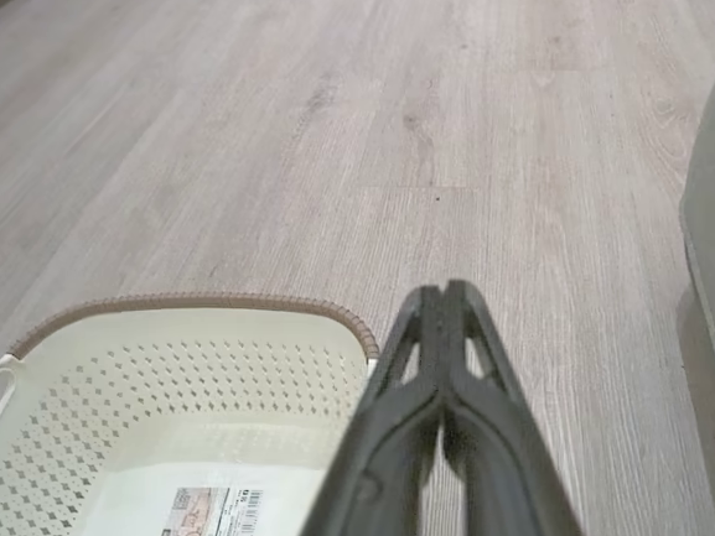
Q1. For the surface at (408, 264) and the surface at (305, 109), whose distance to the camera is larger? Answer in a sentence.
A1. Seen from the camera, of the surface at (408, 264) and the surface at (305, 109) the further one is the surface at (305, 109).

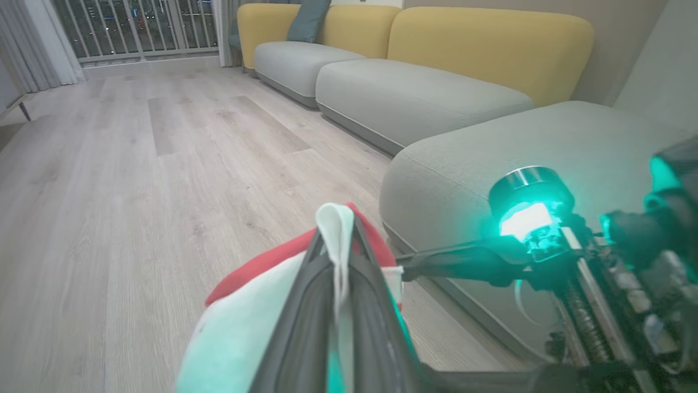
Q2. For the surface at (191, 162) and the surface at (185, 72), whose distance to the camera is larger? Answer in a sentence.
A2. Seen from the camera, of the surface at (191, 162) and the surface at (185, 72) the further one is the surface at (185, 72).

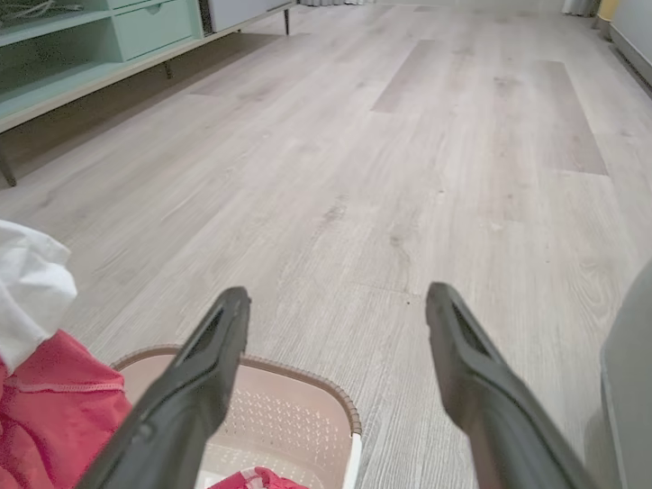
Q3. For the surface at (86, 161) and the surface at (542, 220), whose distance to the camera is larger? Answer in a sentence.
A3. Seen from the camera, of the surface at (86, 161) and the surface at (542, 220) the further one is the surface at (86, 161).

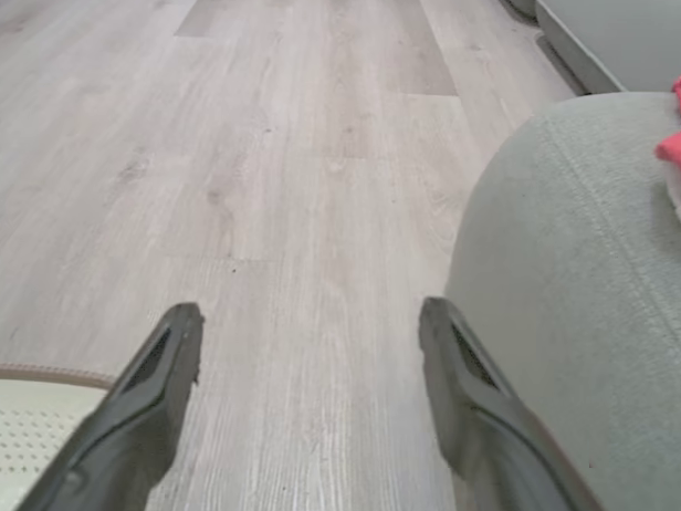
Q4. For the surface at (535, 362) and the surface at (129, 169), whose distance to the camera is larger? Answer in a sentence.
A4. Seen from the camera, of the surface at (535, 362) and the surface at (129, 169) the further one is the surface at (129, 169).

